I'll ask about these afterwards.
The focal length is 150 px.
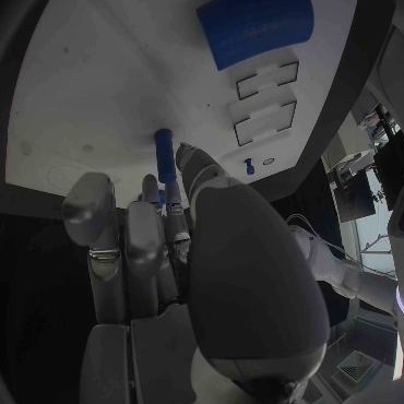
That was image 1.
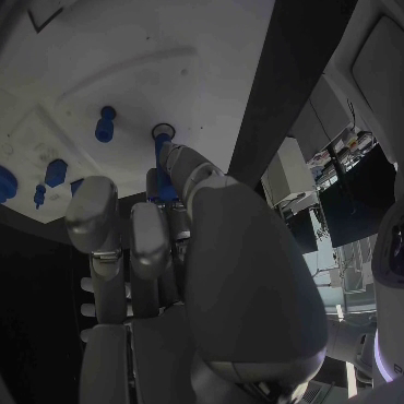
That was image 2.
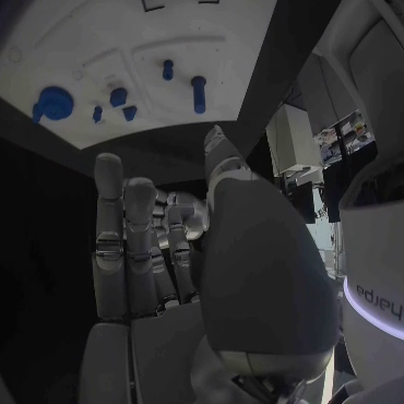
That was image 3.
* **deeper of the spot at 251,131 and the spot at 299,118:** the spot at 299,118
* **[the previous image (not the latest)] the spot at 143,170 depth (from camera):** 6.8 in
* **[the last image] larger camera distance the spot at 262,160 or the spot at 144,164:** the spot at 262,160
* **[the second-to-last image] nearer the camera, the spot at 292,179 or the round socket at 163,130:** the round socket at 163,130
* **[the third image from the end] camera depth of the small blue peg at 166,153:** 4.9 in
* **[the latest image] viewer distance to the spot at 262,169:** 52.9 in
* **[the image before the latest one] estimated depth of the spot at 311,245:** 44.2 in
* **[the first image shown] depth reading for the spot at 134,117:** 4.3 in
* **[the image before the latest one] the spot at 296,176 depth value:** 50.1 in
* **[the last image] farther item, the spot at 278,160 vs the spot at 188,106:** the spot at 278,160
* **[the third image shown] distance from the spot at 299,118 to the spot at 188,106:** 62.8 in
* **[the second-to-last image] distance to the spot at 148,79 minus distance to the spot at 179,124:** -1.7 in
